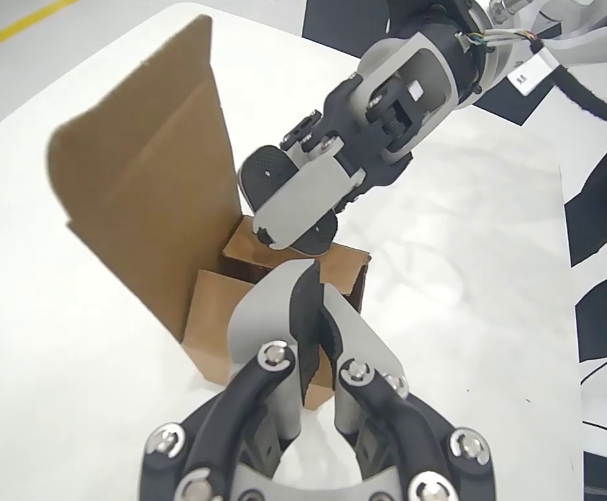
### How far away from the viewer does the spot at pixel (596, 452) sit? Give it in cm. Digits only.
50.2

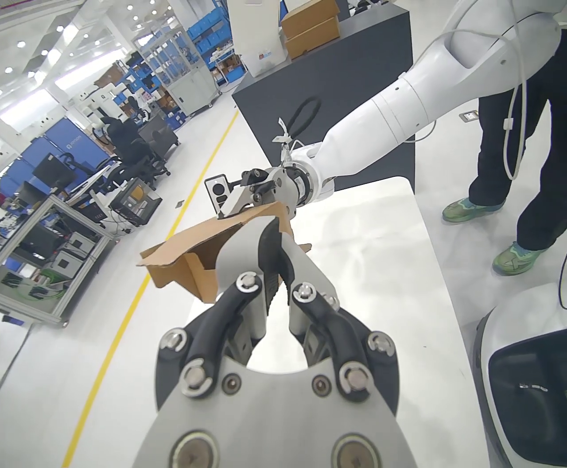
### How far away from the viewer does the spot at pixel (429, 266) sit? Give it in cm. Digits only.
37.9

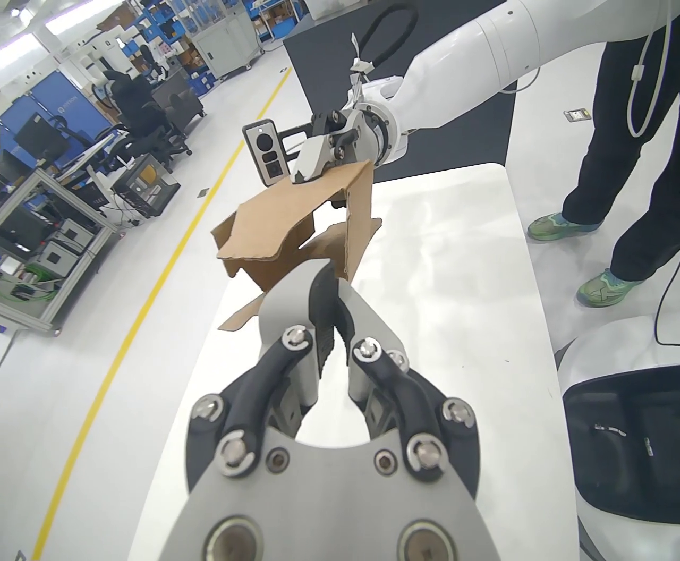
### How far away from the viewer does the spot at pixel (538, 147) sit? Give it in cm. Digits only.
131.5

